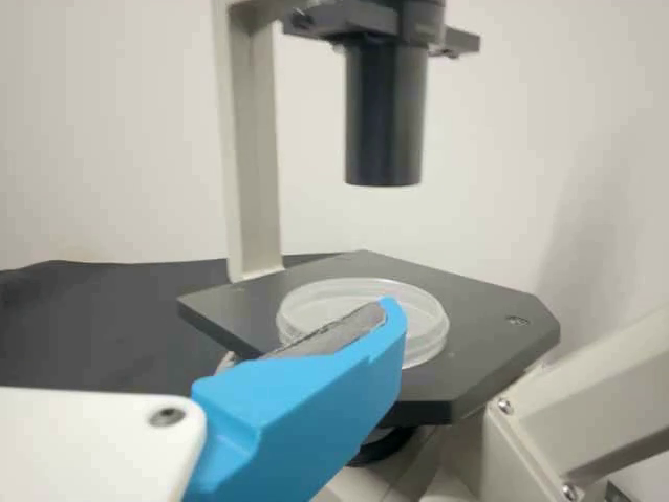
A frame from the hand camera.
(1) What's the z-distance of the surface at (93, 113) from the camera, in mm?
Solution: Maybe 635 millimeters.
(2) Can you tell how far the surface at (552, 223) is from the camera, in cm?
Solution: That's 57.5 centimeters.
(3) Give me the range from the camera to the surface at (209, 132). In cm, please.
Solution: It's 65.0 centimeters away.
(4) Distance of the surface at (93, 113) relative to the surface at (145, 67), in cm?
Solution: About 9.9 centimeters.
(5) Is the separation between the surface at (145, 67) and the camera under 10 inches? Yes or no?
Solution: no
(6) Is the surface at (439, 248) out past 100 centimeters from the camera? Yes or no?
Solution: no
